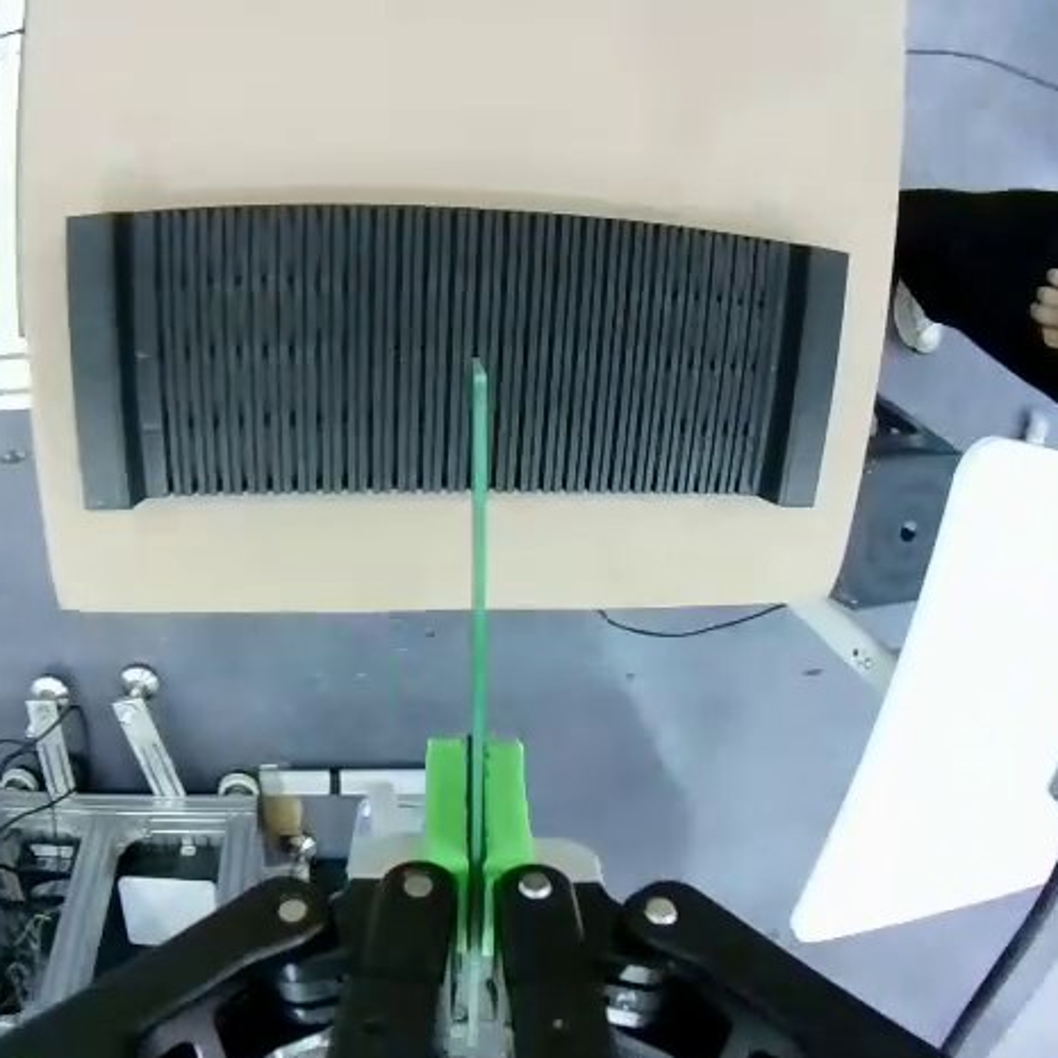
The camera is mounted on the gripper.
With the gripper opened to 250 millimeters, will the ribbed rack fit between the fingers? -> Yes
Find the depth of the ribbed rack. I need it in millimeters. Digits only. -> 467
